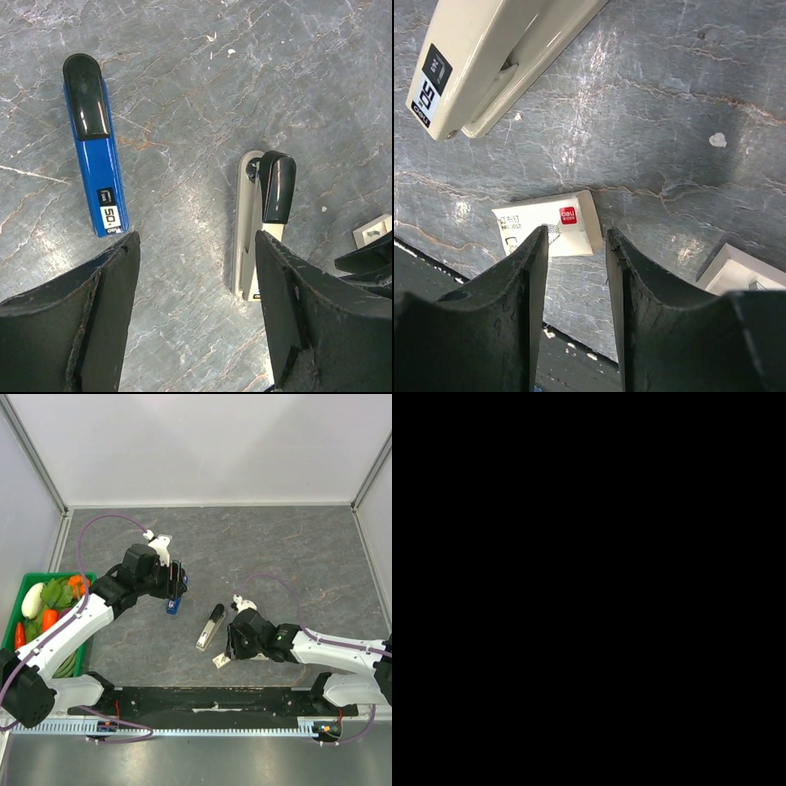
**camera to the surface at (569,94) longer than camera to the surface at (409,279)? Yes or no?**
no

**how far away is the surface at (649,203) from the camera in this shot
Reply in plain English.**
Estimated at 0.160m.

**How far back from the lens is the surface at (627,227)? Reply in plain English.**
That's 0.168m.

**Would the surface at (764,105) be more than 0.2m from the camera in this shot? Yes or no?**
no

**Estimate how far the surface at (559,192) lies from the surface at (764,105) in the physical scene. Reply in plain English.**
I'd say 0.104m.

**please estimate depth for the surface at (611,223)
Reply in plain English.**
The depth is 0.171m.

